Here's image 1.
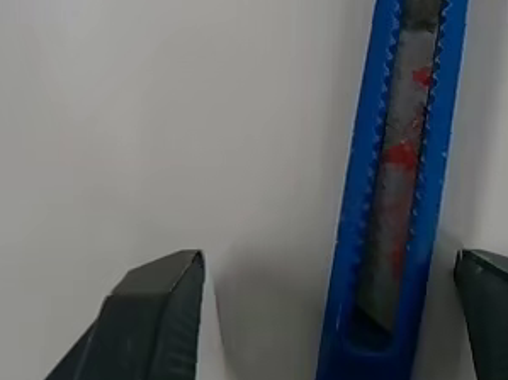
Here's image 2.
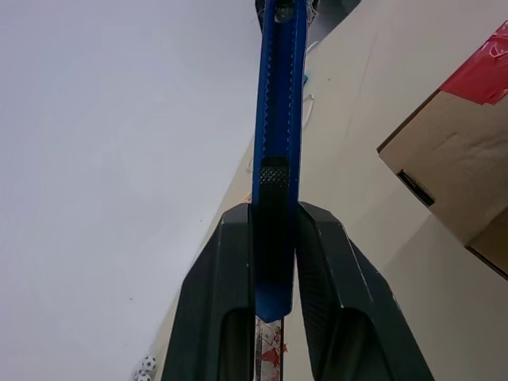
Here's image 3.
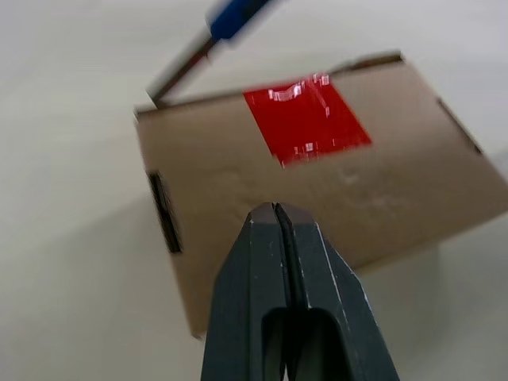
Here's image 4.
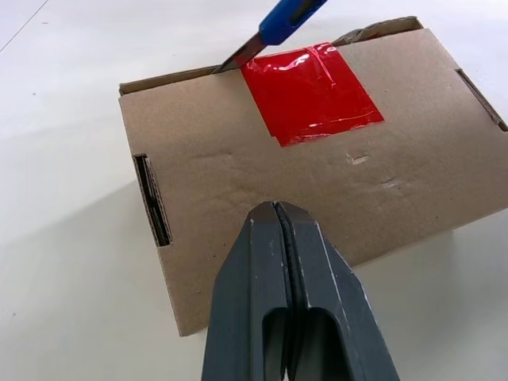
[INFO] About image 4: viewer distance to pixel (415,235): 104 mm
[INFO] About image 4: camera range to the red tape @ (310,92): 128 mm
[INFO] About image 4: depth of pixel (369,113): 125 mm
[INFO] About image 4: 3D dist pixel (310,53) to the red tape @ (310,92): 22 mm
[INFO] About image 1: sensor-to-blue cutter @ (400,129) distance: 103 mm
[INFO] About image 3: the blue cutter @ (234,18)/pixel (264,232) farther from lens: the blue cutter @ (234,18)
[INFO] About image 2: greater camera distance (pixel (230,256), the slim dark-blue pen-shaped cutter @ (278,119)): the slim dark-blue pen-shaped cutter @ (278,119)
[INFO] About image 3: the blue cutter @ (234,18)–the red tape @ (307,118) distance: 47 mm
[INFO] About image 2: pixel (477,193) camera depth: 113 mm
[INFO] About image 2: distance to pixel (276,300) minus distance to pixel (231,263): 23 mm
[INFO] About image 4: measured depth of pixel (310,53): 136 mm
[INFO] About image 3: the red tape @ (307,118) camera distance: 131 mm
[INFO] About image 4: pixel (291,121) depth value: 121 mm
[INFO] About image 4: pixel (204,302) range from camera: 92 mm
